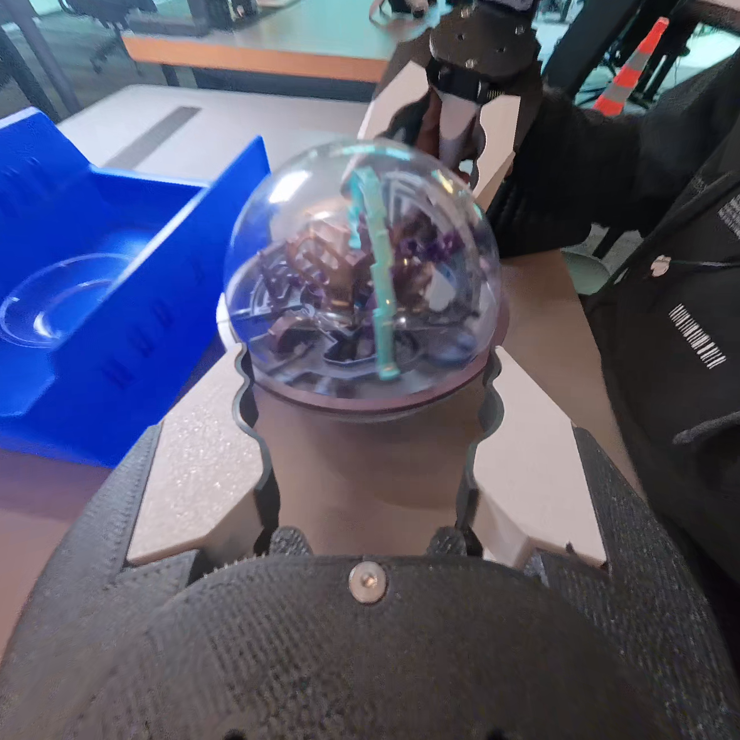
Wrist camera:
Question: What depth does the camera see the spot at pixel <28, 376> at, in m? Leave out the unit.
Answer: 0.238

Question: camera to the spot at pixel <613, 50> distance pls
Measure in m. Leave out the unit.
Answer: 2.587

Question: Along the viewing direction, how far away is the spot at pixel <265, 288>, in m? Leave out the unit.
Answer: 0.135

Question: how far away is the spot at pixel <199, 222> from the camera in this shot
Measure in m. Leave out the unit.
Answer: 0.213

